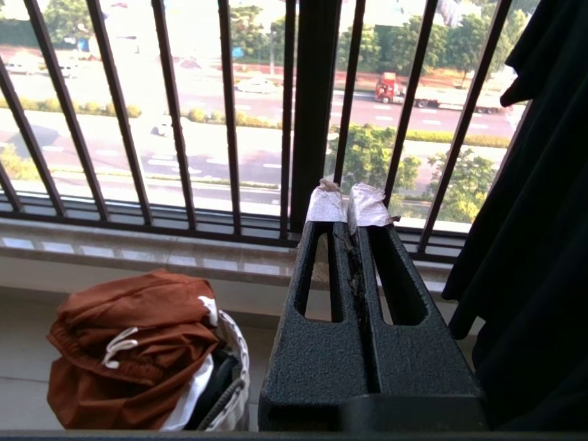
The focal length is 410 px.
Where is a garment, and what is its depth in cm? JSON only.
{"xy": [119, 385], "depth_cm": 70.9}
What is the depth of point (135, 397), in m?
0.69
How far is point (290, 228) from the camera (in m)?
1.14
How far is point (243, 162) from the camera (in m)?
1.04
